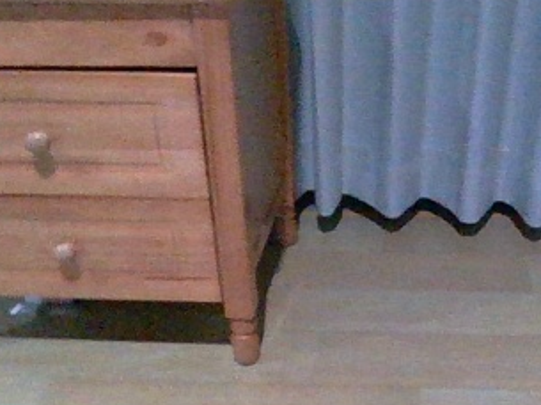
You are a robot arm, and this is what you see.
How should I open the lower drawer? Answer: Grip its knob and pull gently.
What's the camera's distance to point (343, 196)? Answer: 139.8 centimeters
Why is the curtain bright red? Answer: It isn't red; it's blue-grey.
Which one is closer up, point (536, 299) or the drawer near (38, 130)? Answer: The drawer near (38, 130)
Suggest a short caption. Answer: Wooden furniture beside a hanging curtain
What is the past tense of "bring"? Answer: Brought
